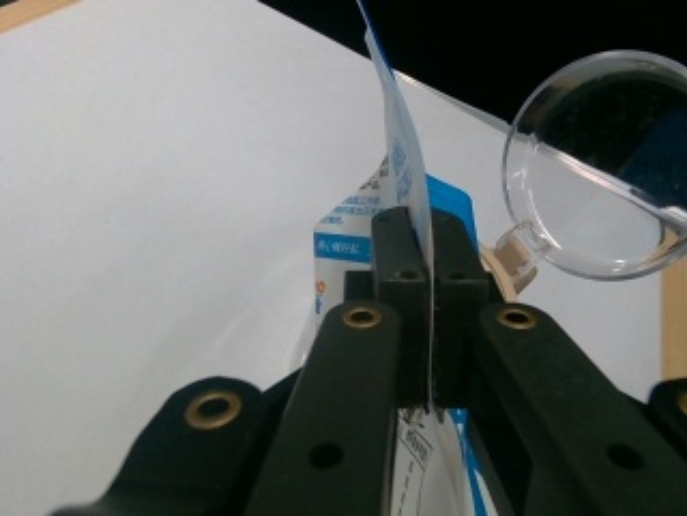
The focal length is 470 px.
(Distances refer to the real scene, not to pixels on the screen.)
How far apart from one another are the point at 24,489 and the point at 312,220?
0.193 m

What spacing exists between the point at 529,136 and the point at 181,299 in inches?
7.48

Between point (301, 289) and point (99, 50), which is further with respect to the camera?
point (99, 50)

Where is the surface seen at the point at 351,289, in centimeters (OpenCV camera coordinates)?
(0.2, 0.6, 9.6)

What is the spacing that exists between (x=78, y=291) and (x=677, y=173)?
27.0 cm

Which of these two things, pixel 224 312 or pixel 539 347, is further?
pixel 224 312

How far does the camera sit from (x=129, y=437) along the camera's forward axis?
0.696 ft

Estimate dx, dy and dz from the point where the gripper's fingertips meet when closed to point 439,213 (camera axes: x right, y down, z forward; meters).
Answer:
(0.006, -0.018, 0.012)

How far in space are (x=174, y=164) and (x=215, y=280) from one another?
0.297 feet

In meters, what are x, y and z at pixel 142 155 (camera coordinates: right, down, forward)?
(-0.126, -0.064, 0.303)

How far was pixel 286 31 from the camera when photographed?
42.1cm

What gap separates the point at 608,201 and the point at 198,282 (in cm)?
20.6

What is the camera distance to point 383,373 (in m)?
0.065

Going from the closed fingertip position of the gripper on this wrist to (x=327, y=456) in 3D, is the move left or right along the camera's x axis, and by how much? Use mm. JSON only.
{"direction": "left", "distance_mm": 21}

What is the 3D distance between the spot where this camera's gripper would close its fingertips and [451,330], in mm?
26

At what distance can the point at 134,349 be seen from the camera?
23.4 centimetres

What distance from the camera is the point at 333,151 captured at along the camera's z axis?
1.139ft

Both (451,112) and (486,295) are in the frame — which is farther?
(451,112)

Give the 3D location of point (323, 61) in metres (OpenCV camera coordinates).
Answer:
(-0.017, -0.172, 0.408)

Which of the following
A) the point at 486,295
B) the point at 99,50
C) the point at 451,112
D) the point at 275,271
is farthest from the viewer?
the point at 451,112

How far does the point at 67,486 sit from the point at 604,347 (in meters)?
0.317

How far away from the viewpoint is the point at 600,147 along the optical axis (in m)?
0.174

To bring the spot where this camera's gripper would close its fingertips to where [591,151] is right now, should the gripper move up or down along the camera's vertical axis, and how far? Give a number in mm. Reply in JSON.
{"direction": "up", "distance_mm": 49}

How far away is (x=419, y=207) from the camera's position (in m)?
0.102

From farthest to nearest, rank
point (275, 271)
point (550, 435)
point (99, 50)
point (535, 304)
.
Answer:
point (99, 50), point (535, 304), point (275, 271), point (550, 435)

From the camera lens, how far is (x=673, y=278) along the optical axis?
367 mm

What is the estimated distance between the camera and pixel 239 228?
0.948ft
